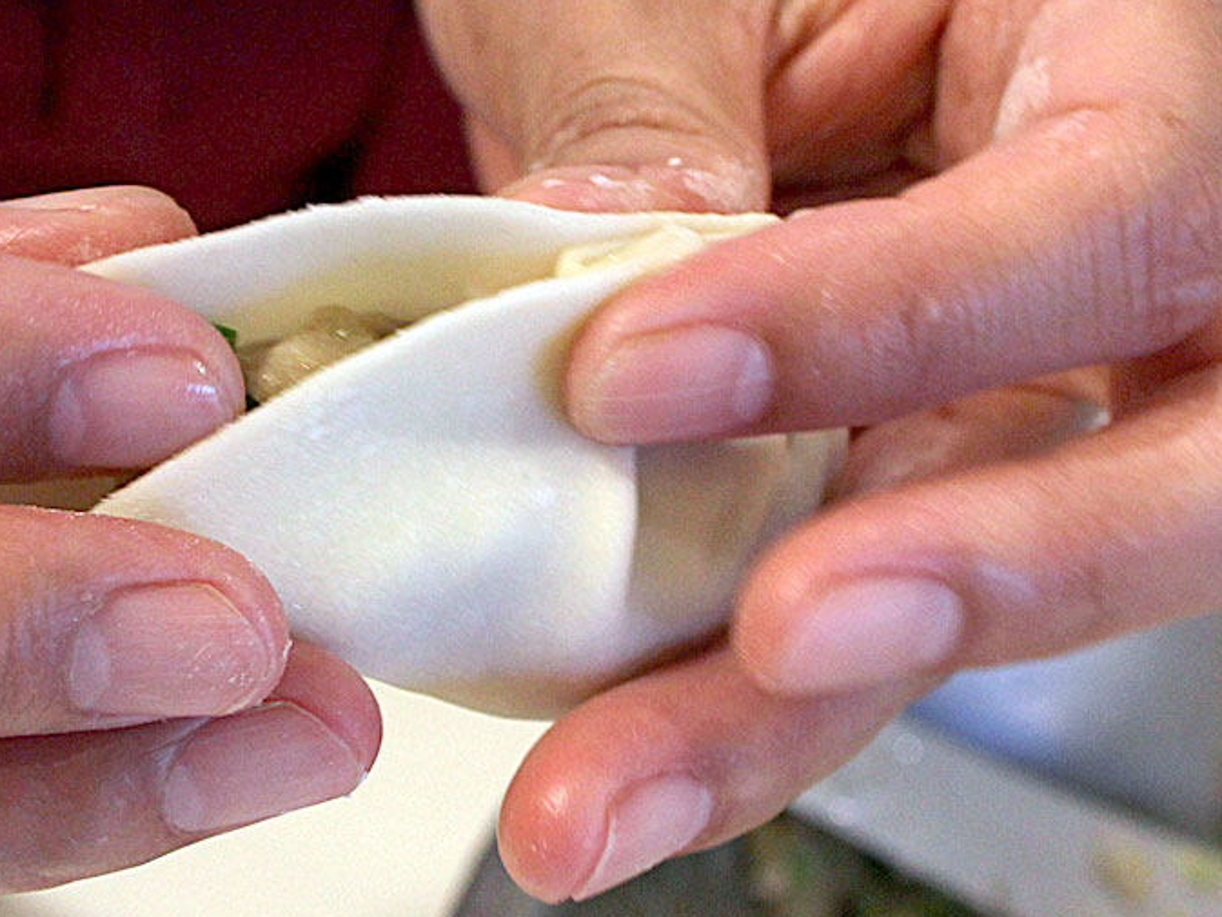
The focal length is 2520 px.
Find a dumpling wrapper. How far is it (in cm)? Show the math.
Pixel: (462, 453)
Edges: (97, 262), (734, 594)
Apparent span = √((734 − 97)² + (594 − 262)²) = 718 px
Real span ≈ 5.8 cm
Depth = focal length × real span ÷ apparent span = 2520 × 5.8 ÷ 718 = 20.4 cm
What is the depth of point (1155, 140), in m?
0.214
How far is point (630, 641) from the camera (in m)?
0.220
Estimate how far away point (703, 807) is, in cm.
21.6
